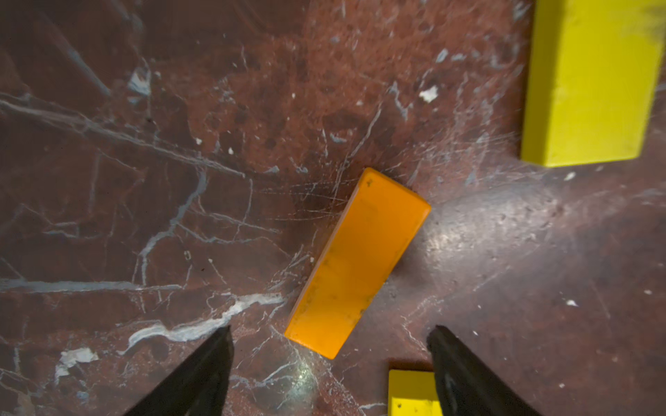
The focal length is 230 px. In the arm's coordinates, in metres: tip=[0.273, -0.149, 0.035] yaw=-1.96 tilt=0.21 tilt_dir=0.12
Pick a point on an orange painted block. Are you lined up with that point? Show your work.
Orange painted block: at (385, 214)
Going straight down, the gripper lands at: (335, 312)
Error right in the image ≈ 0.021 m
Error up in the image ≈ 0.046 m
Image right, in the arm's axes = (cos(yaw), sin(yaw)) = (cos(-1.96), sin(-1.96)) = (-0.379, -0.925)
Image up, in the arm's axes = (-sin(yaw), cos(yaw)) = (0.925, -0.379)
Move = error right · image right + error up · image up = 0.021 · (-0.379, -0.925) + 0.046 · (0.925, -0.379) = (0.035, -0.037) m
New position = tip + move = (0.273, -0.149) + (0.035, -0.037) = (0.308, -0.186) m
Distance to move = √(0.035² + (-0.037)²) = 0.051 m
Lined up (within 0.02 m)? 0.051 ≥ 0.02, so no
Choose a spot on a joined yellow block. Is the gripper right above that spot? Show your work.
Joined yellow block: at (597, 41)
Going straight down, the gripper lands at: (335, 312)
Error right in the image ≈ 0.080 m
Error up in the image ≈ 0.100 m
Image right, in the arm's axes = (cos(yaw), sin(yaw)) = (cos(-1.96), sin(-1.96)) = (-0.379, -0.925)
Image up, in the arm's axes = (-sin(yaw), cos(yaw)) = (0.925, -0.379)
Move = error right · image right + error up · image up = 0.080 · (-0.379, -0.925) + 0.100 · (0.925, -0.379) = (0.062, -0.112) m
New position = tip + move = (0.273, -0.149) + (0.062, -0.112) = (0.335, -0.261) m
Distance to move = √(0.062² + (-0.112)²) = 0.128 m
Lined up (within 0.02 m)? 0.128 ≥ 0.02, so no
